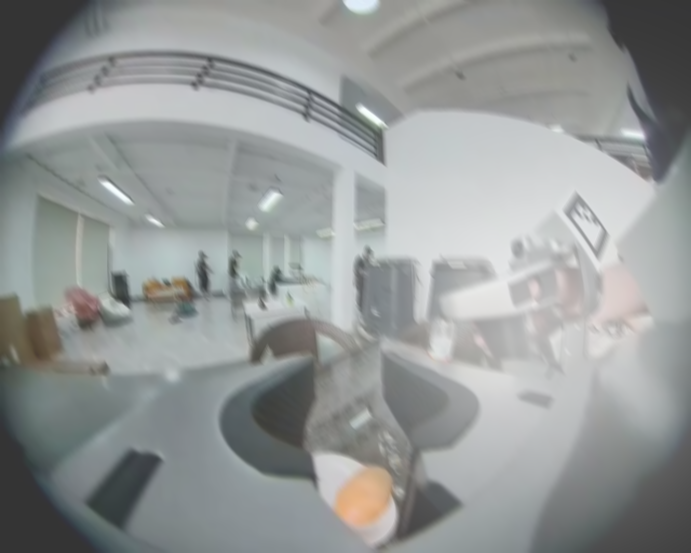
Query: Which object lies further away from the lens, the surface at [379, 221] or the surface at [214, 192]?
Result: surface at [379, 221]
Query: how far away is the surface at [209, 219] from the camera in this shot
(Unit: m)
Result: 4.16
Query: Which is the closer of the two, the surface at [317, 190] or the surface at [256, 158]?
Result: surface at [256, 158]
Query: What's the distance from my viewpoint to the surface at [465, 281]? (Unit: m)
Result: 1.15
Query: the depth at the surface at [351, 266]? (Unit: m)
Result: 2.17
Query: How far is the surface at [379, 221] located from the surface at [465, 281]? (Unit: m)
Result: 3.97
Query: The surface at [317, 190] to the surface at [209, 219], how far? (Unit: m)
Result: 3.87
